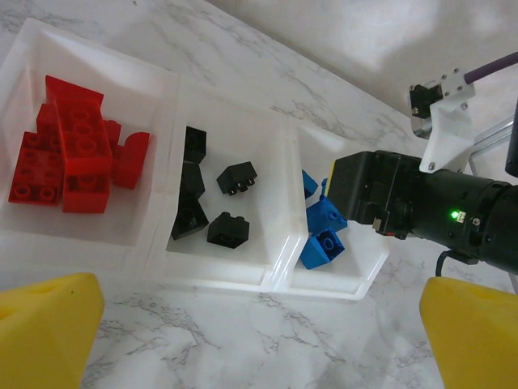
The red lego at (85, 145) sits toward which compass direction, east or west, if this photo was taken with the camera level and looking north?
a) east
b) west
b
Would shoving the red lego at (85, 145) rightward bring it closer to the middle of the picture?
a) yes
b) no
a
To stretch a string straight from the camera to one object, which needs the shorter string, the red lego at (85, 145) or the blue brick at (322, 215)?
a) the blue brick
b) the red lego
b
